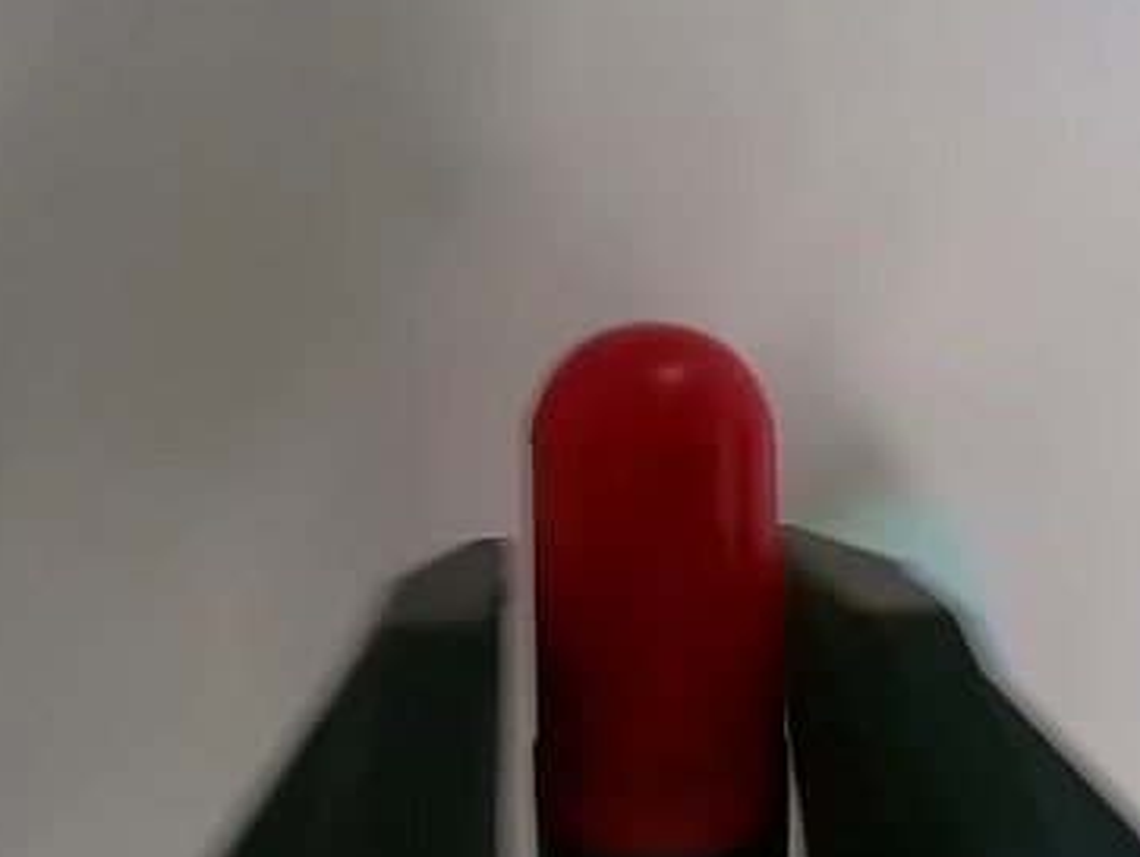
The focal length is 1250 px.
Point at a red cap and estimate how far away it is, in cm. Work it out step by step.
Location: (656, 461)
Opposite edges: (537, 594), (779, 590)
Span in the image = √((779 − 537)² + (594 − 590)²) = 242 px
Physical span ≈ 1.7 cm
Distance = focal length × physical span ÷ span in the image = 1250 × 1.7 ÷ 242 = 8.8 cm
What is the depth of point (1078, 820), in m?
0.07
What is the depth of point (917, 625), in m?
0.08
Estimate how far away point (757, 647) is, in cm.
8.4
